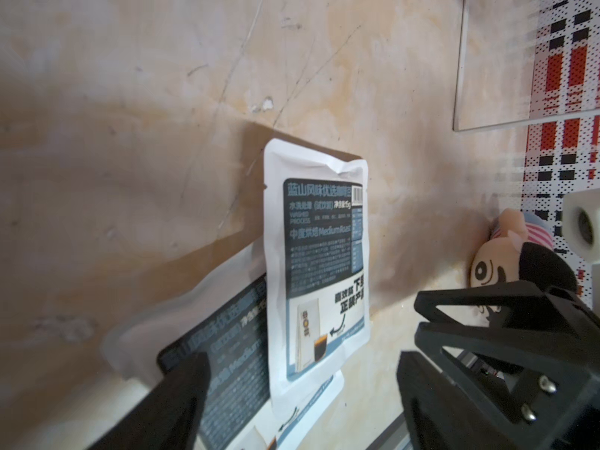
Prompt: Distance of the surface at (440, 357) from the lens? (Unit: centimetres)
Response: Roughly 16.4 cm from the viewpoint.

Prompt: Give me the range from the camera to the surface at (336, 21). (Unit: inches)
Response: Depth: 6.1 in.

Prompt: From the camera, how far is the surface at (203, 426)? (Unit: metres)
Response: Depth: 0.106 m.

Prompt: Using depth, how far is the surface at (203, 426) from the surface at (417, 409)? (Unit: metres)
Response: About 0.085 m.

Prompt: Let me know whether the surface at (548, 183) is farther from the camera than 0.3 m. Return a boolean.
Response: True

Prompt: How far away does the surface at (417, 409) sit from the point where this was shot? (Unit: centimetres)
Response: I'd estimate 8.1 cm.

